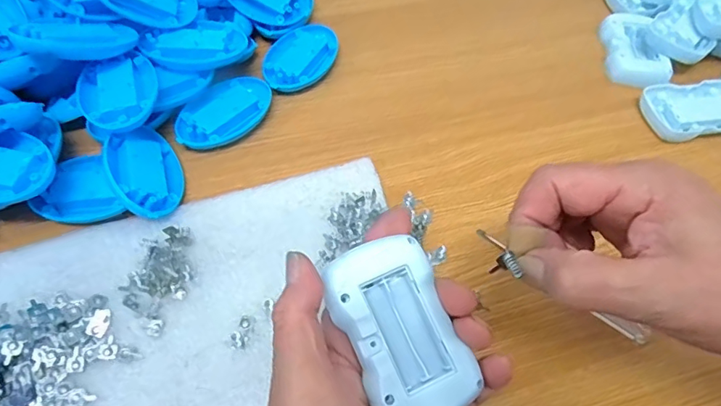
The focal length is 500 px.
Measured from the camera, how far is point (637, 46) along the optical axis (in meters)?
0.480

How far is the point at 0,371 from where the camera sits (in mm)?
285

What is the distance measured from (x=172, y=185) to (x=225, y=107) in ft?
0.261

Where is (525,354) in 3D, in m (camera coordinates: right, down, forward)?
(0.101, 0.093, 0.306)

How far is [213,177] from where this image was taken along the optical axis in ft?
1.239

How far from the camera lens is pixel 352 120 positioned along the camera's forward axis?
1.380ft

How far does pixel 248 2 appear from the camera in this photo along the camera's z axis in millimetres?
445

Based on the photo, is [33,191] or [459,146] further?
[459,146]

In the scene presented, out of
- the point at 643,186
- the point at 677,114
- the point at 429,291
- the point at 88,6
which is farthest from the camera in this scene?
the point at 677,114

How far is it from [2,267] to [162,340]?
0.125 metres

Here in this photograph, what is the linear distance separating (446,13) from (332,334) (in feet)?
1.314

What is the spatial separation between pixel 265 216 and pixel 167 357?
0.109 metres

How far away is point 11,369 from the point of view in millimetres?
286

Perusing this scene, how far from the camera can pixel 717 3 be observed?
44.9 centimetres

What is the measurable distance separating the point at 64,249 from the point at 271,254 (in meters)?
0.140

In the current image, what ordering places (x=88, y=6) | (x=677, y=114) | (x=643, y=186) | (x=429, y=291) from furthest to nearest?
(x=677, y=114), (x=88, y=6), (x=429, y=291), (x=643, y=186)

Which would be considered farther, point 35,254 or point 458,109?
point 458,109

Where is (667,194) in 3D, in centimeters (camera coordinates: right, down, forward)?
(12.4, -0.3, 20.2)

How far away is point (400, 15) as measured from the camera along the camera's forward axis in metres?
0.511

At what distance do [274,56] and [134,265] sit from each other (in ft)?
0.720

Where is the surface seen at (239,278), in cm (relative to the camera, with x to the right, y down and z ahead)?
(-7.9, 4.9, 32.6)

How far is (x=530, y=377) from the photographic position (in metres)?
0.299
